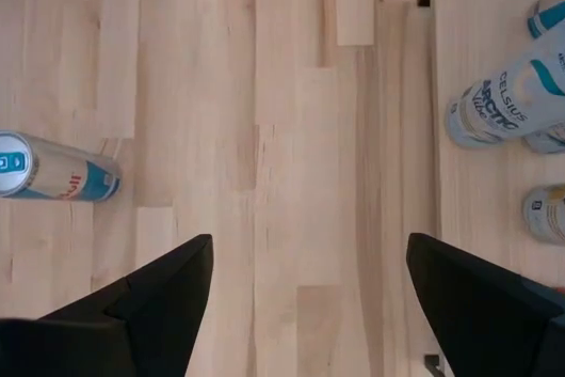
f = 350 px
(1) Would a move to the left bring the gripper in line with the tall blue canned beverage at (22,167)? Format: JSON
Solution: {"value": true}
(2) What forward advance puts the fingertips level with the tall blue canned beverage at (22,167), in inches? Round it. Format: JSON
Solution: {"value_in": 6}
